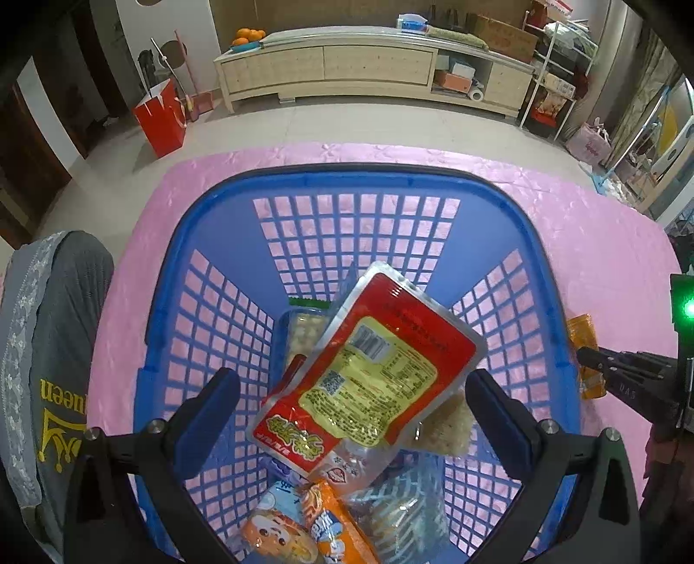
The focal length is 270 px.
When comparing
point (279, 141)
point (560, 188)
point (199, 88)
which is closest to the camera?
point (560, 188)

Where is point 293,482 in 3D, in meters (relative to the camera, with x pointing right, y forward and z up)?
(-0.038, 0.141, -0.128)

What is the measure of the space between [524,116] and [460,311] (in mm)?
1657

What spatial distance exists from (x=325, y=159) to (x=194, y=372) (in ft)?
0.930

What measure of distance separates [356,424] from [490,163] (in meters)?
0.366

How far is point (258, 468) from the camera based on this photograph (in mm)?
151

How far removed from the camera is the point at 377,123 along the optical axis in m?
1.045

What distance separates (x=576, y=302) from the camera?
22.2cm

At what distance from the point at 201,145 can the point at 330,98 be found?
721 millimetres

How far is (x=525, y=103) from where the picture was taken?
1.002 m

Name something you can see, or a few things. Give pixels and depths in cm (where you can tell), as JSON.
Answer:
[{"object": "grey cover", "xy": [47, 347]}, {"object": "blue basket", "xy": [347, 172], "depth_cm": 11.7}, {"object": "long sideboard", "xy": [369, 65], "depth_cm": 95.2}, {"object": "red bag", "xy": [160, 116], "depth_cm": 83.2}]

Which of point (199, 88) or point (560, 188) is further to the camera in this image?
point (199, 88)

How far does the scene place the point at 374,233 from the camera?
151 mm

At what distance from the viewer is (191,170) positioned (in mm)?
309

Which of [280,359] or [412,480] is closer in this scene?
[412,480]

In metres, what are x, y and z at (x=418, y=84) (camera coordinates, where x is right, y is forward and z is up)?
(0.353, 1.041, 1.072)

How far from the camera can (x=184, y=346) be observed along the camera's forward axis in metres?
0.103

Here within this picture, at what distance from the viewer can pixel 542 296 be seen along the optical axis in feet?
0.306
